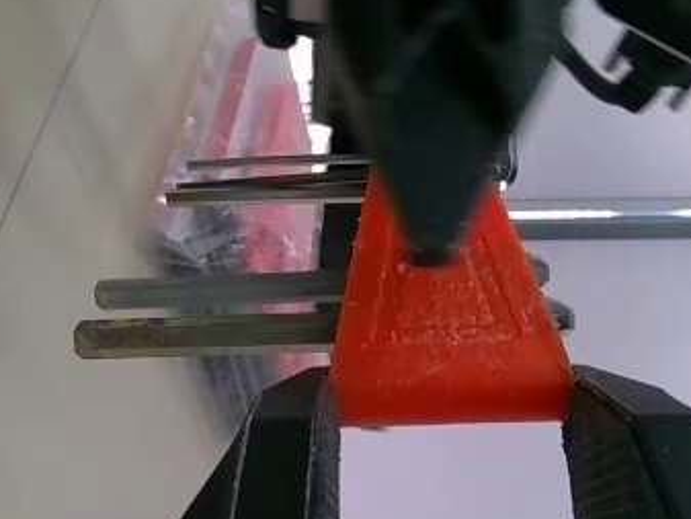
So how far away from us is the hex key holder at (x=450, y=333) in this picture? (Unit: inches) 3.9 in
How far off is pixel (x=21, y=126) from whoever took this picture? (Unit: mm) 322 mm
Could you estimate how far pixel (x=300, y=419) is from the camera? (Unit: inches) 3.1 in
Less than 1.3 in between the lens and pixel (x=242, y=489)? No
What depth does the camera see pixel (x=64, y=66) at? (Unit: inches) 14.2 in
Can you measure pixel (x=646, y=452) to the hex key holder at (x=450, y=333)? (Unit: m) 0.032 m
